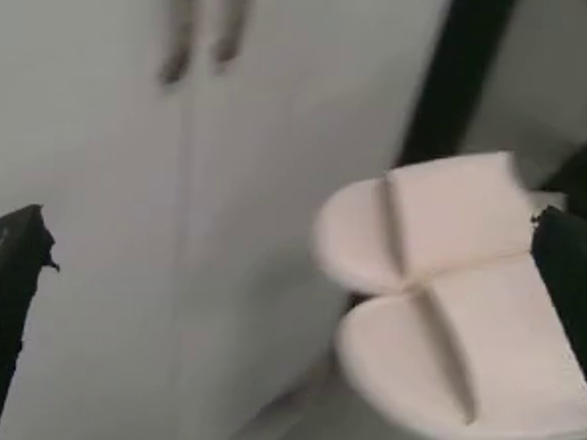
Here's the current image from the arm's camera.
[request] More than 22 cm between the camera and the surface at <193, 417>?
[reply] yes
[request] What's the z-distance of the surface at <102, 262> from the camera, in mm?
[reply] 328
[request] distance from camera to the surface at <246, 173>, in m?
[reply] 0.395
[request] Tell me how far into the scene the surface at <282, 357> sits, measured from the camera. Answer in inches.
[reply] 24.2
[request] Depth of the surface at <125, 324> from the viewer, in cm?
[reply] 37.3
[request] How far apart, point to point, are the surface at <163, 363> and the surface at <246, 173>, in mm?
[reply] 147
